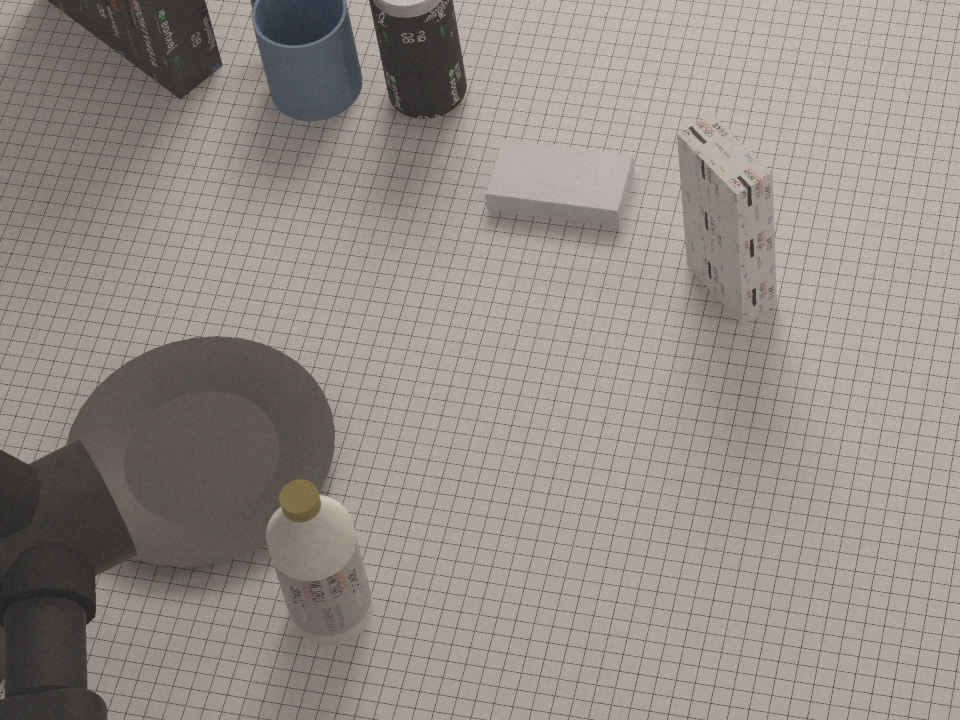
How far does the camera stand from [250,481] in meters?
2.348

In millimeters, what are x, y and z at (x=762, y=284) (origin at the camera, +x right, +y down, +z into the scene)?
(234, -62, 2363)

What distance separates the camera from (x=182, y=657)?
2.264 meters

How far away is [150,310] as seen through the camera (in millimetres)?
2465

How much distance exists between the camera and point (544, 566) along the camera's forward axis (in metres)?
2.277

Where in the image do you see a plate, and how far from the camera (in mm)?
(205, 445), 2374 mm

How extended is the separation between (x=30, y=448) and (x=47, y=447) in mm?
15

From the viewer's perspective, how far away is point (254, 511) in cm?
232.6

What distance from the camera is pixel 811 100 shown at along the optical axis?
2.521 metres

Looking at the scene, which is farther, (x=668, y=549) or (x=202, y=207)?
(x=202, y=207)

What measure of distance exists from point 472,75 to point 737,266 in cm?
37.8

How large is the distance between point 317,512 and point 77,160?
1.880 ft

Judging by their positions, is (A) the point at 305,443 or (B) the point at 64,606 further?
(A) the point at 305,443

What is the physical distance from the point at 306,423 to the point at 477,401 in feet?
0.469

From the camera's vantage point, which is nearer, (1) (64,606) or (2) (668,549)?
(1) (64,606)

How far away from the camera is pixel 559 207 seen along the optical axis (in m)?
2.460

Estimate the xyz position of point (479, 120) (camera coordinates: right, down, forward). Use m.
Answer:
(0.000, -0.214, 2.548)

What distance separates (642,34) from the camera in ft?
8.484
